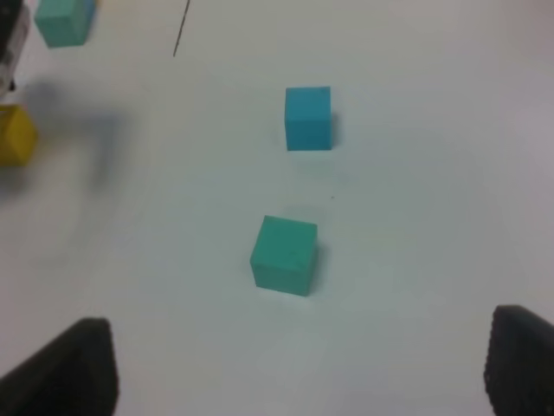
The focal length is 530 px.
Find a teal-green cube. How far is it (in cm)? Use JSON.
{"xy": [283, 259], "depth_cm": 36.2}
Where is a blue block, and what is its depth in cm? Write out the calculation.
Pixel: (308, 121)
Opposite edges: (307, 87), (309, 149)
Size in pixels = sqrt((309 - 307)**2 + (149 - 87)**2) = 62 px
True size ~ 5.5 cm
Distance = focal length * true size / size in pixels = 530 * 5.5 / 62 = 47.0 cm
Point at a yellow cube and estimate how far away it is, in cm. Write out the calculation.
Pixel: (18, 132)
Opposite edges: (19, 106), (19, 165)
Size in pixels = 165 - 106 = 59 px
True size ~ 5.4 cm
Distance = focal length * true size / size in pixels = 530 * 5.4 / 59 = 48.5 cm
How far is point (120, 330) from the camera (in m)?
0.381
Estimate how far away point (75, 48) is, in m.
0.591
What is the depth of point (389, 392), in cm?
34.7
